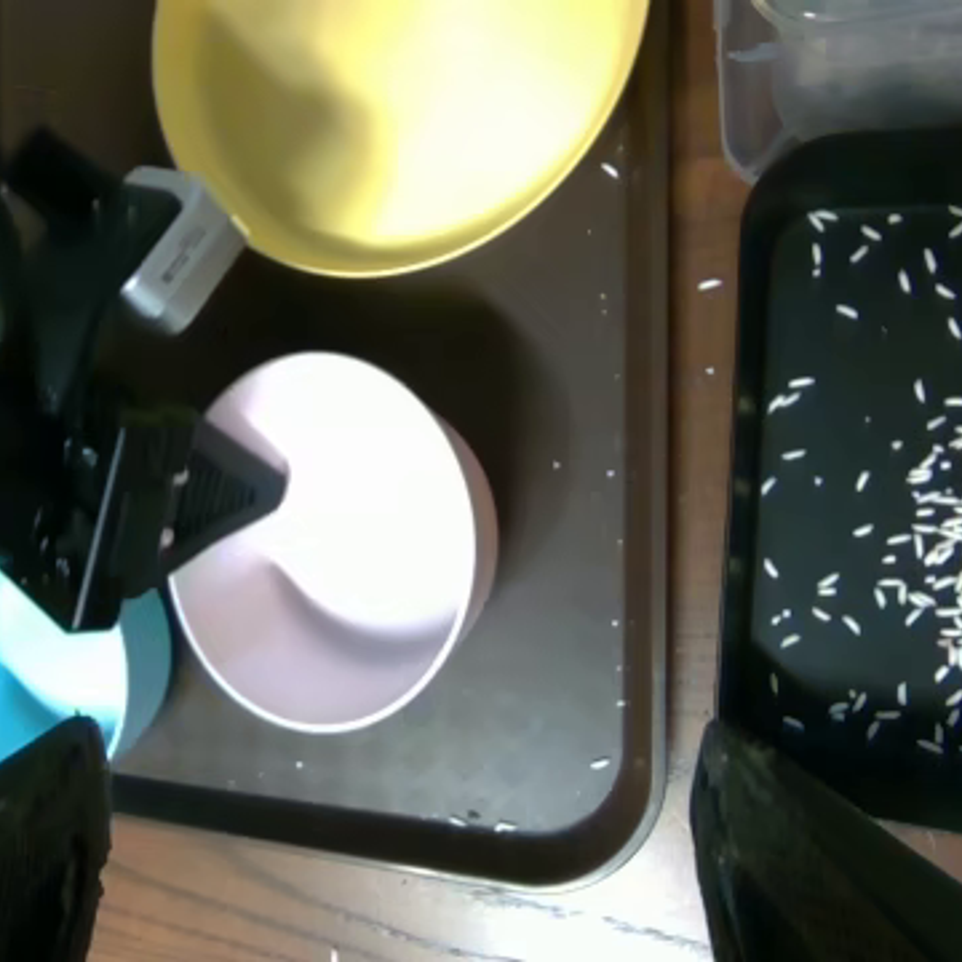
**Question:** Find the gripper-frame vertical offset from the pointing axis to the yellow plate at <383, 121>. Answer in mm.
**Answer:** 58 millimeters up

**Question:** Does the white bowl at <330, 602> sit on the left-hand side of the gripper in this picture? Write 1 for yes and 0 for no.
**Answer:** 1

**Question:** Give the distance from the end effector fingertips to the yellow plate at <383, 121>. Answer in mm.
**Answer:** 278 millimeters

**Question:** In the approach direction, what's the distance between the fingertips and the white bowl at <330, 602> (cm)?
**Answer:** 20 centimeters

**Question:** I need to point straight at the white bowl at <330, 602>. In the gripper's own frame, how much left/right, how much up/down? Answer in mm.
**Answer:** 24 millimeters left, 105 millimeters down

